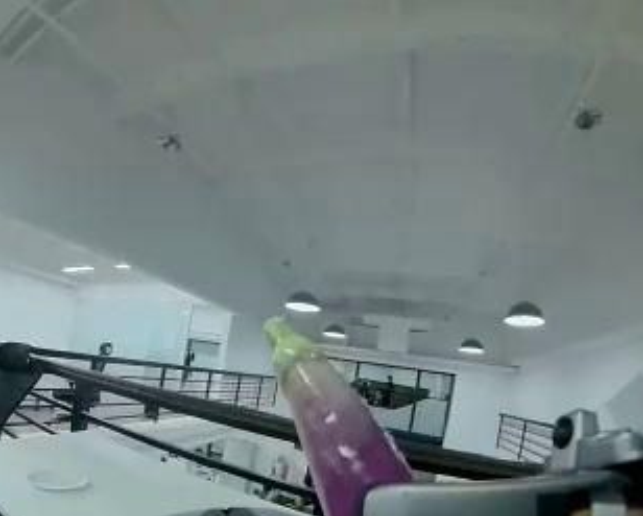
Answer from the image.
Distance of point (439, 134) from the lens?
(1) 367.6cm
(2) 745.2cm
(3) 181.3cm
1
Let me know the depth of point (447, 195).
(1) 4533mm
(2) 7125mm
1
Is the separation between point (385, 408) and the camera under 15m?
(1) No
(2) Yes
2
